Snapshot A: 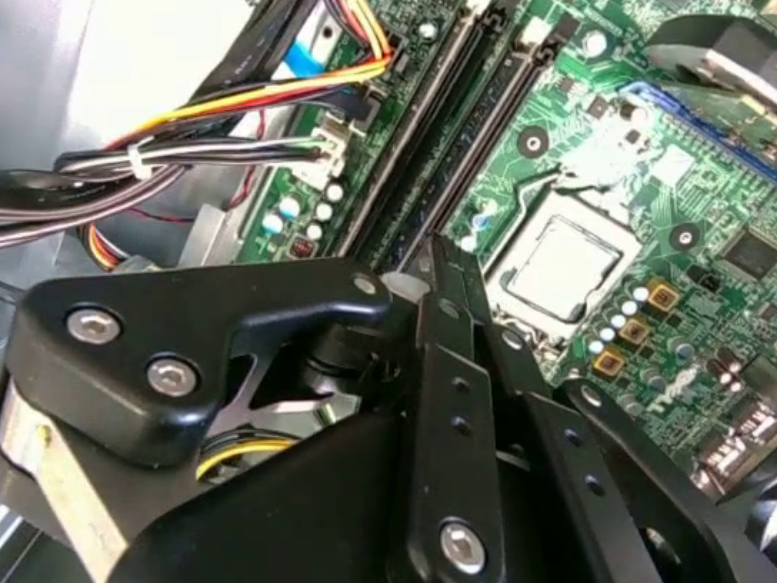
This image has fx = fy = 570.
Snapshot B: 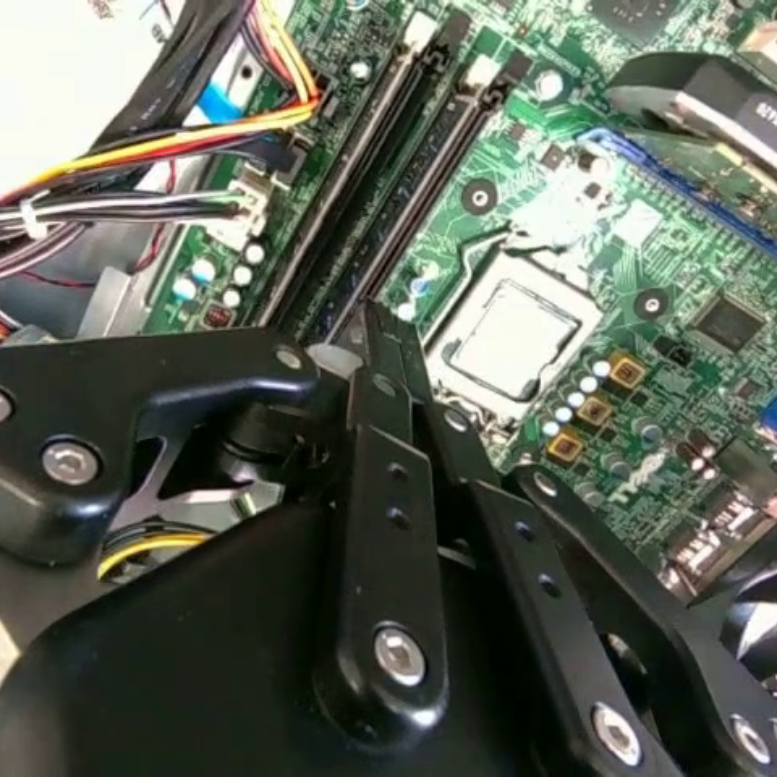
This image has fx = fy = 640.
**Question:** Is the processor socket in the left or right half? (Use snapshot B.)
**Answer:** right

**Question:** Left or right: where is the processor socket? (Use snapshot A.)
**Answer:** right

